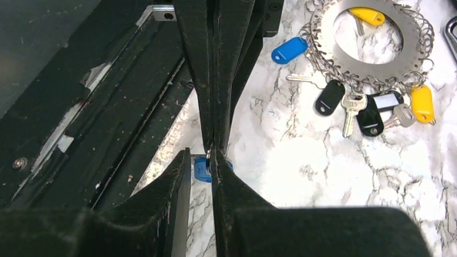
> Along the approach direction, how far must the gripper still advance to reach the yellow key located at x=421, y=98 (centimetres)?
14.7
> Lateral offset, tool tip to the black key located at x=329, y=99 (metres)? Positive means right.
+0.133
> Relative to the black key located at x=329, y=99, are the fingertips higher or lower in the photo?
Lower
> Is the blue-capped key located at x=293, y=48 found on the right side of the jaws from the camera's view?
Yes
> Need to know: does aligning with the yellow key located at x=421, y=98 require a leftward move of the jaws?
No
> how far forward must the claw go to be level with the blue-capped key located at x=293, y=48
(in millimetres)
207
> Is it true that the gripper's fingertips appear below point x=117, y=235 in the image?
No
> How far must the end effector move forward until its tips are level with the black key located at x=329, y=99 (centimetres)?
14.1
